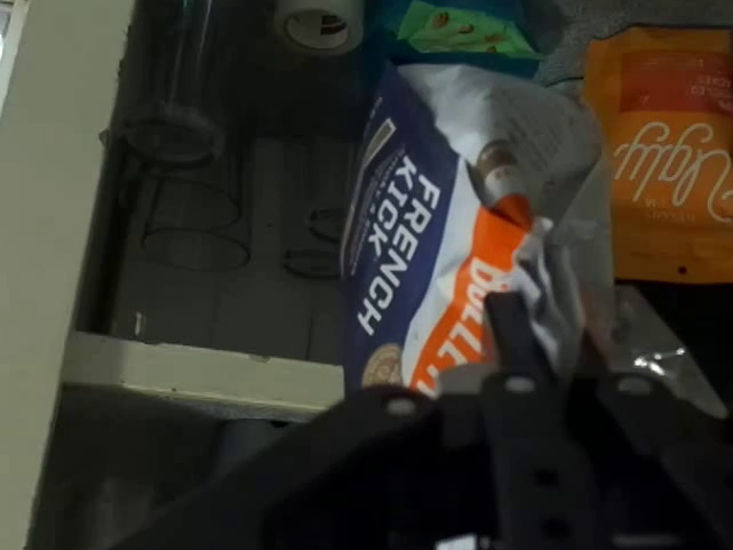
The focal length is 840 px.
1. From point x=731, y=249, how far is point x=94, y=374, in cm? A rough figure will do. Return JSON.
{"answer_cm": 40}
2. point x=502, y=61 vs point x=12, y=504, which is further away
Return JSON.
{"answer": "point x=502, y=61"}
3. What's the depth of point x=532, y=247 in this frame, in cm? A rough figure will do. Return JSON.
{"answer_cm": 17}
